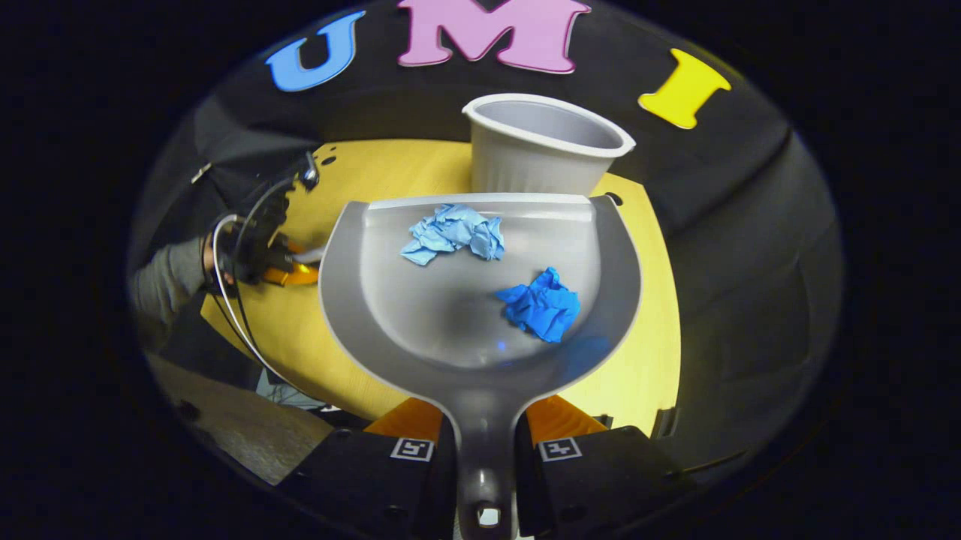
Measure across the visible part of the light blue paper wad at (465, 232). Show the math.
Actual size ≈ 6.6 cm
Opposite edges: (412, 236), (500, 230)
Size in the image = √((500 - 412)² + (236 - 230)²) = 88 px
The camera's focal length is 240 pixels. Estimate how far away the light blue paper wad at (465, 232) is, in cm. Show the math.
Distance from the camera = focal length · actual size / size in the image = 240 · 6.6 / 88 = 18.0 cm
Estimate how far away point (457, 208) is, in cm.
17.1
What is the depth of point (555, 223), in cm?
17.5
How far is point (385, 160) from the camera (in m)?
0.456
